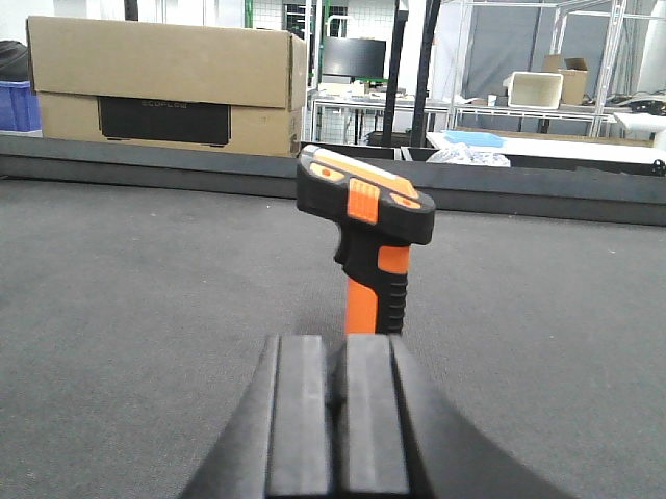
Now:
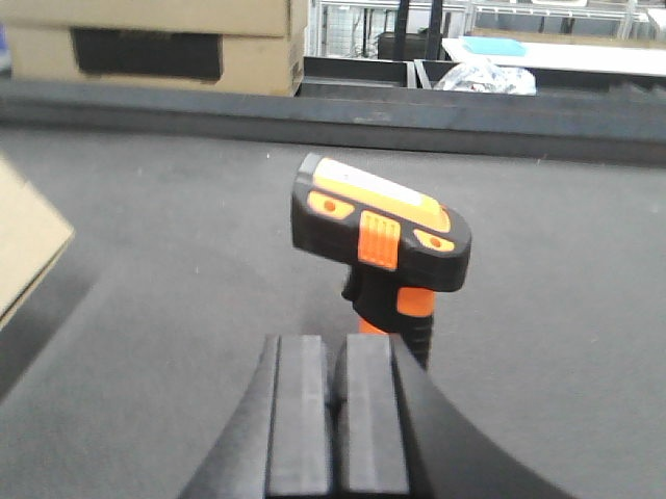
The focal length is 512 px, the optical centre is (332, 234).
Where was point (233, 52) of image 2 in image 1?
[240, 120]
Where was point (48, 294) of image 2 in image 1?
[73, 294]
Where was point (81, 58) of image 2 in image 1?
[105, 125]
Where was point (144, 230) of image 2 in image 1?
[157, 254]
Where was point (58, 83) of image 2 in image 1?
[84, 143]
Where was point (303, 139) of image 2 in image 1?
hidden
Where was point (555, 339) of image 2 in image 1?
[519, 335]
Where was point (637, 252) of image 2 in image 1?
[595, 280]
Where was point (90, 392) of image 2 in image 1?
[111, 359]
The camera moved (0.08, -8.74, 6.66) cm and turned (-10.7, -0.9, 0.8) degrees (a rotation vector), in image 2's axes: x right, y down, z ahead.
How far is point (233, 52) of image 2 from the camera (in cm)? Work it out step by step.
In image 1: (240, 120)
Lens distortion: small
Without the rotation = (240, 120) rotated by (10.7, 0.9, -0.8) degrees = (240, 16)
Parallax in y = 16 - 52 = -36 px
Pixels from centre = 16 - 234 = -218 px
Depth = (focal length * move down - pixels from centre * move ahead) / parallax = (512 * (-8.74) - (-218) * 6.66) / (-36) = (-4474.88 - (-1451.88)) / (-36) = -3023 / (-36) = 84.0 cm
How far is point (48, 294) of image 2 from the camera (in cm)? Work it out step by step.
In image 1: (73, 294)
Lens distortion: small
Without the rotation = (73, 294) rotated by (10.7, 0.9, -0.8) degrees = (84, 201)
Parallax in y = 201 - 294 = -93 px
Pixels from centre = 201 - 234 = -33 px
Depth = (focal length * move down - pixels from centre * move ahead) / parallax = (512 * (-8.74) - (-33) * 6.66) / (-93) = (-4474.88 - (-219.78)) / (-93) = -4255.1 / (-93) = 45.8 cm
